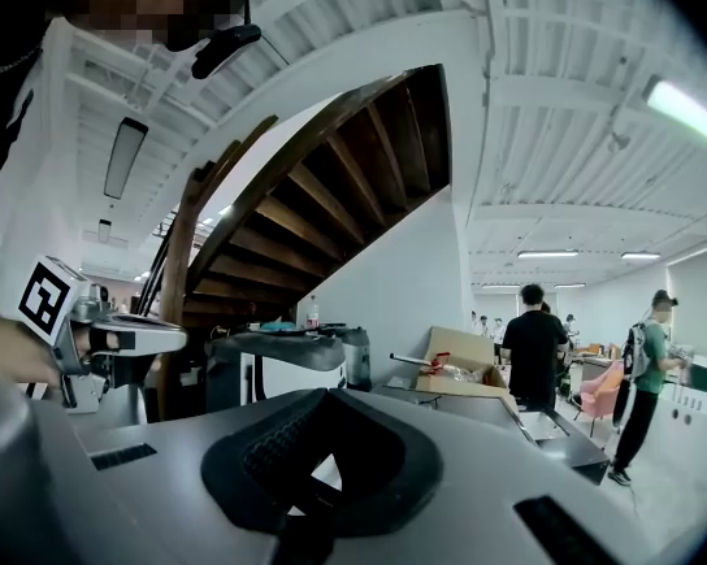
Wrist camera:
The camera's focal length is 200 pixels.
<question>What distance is the surface at x=192, y=165 from the camera at? Round it. Spell it out.</question>
<answer>one hundred twenty-two centimetres</answer>
<question>Where in the image can you see a cardboard box?</question>
<answer>x=459, y=351</answer>
<question>Okay, the surface at x=224, y=377 versus the surface at x=263, y=266: which one's closer to the camera?</question>
<answer>the surface at x=224, y=377</answer>
